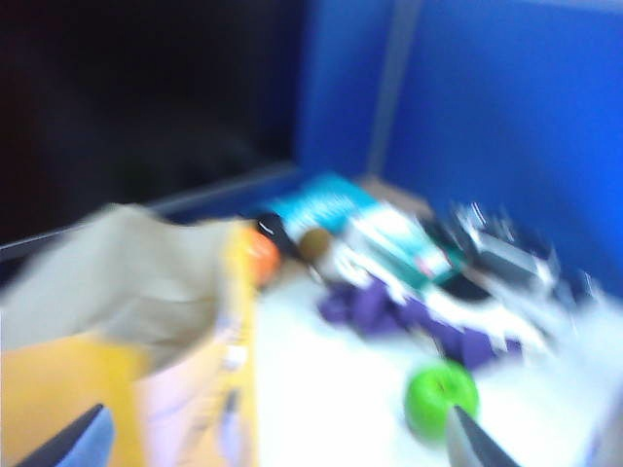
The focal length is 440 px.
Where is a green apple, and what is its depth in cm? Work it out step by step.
Location: (442, 386)
Opposite edges: (407, 419), (471, 378)
Span in pixels = √((471 - 407)² + (419 - 378)²) = 76 px
Real span ≈ 8.1 cm
Depth = focal length × real span / span in pixels = 440 × 8.1 / 76 = 46.9 cm
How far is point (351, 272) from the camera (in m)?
0.629
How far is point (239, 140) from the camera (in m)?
0.560
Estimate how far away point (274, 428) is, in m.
0.476
